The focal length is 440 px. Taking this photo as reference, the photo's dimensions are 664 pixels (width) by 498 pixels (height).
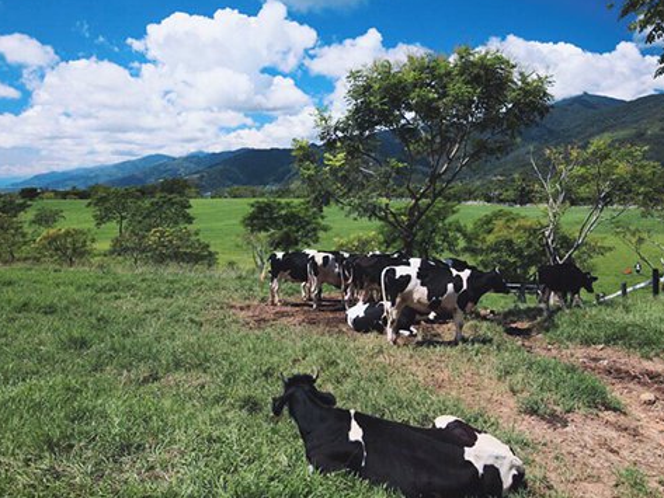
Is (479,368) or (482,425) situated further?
(479,368)

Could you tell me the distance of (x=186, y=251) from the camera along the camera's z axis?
2011 inches

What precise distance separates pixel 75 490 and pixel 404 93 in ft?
40.1

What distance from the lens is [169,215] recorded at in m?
62.1

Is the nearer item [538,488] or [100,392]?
[538,488]

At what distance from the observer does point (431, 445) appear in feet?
14.1

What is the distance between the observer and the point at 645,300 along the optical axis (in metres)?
12.2

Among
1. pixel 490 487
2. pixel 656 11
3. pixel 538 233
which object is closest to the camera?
pixel 490 487

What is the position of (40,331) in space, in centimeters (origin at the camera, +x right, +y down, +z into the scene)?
(-600, 170, 918)

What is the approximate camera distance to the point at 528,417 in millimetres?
6316

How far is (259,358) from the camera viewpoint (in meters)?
7.90

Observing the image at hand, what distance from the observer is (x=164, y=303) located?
12.8 meters

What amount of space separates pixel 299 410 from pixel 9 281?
1415 cm

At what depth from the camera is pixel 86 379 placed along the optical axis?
21.5 ft

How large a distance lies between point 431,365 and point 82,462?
5860 millimetres

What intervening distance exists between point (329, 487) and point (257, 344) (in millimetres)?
5482

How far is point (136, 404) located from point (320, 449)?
2541 mm

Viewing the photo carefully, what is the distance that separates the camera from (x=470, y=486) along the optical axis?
4.15 meters

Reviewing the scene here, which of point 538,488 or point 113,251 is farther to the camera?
point 113,251

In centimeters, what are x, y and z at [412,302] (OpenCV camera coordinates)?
(184, 122, 1005)

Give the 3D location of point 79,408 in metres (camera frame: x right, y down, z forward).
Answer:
(-2.90, 1.83, 5.13)

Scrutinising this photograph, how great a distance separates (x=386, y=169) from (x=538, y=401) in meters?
10.1

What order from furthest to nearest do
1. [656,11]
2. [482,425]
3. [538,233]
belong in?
[538,233], [656,11], [482,425]
